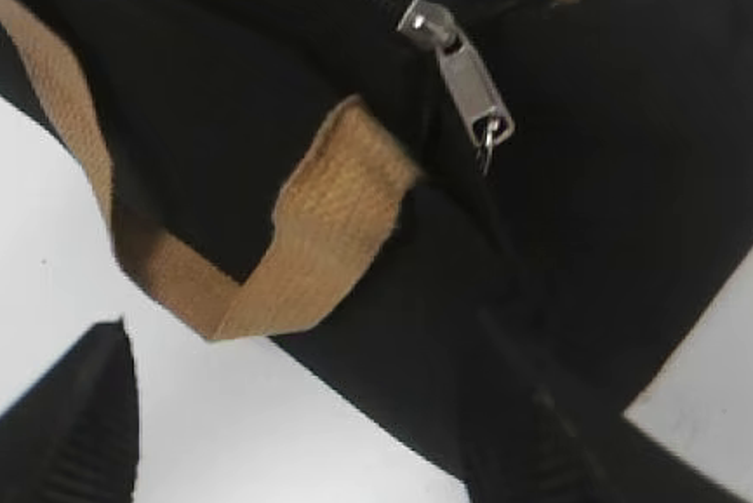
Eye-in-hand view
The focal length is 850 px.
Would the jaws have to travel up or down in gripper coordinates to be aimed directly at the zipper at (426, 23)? Up.
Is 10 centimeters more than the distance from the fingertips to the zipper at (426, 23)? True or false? True.
